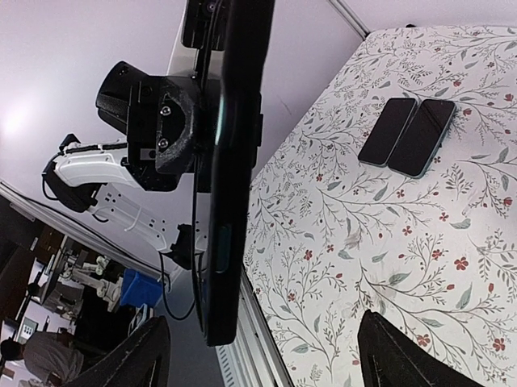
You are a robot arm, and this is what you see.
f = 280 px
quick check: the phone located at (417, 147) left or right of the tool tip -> For the phone located at (417, 147), it's right.
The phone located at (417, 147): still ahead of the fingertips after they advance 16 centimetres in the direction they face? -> yes
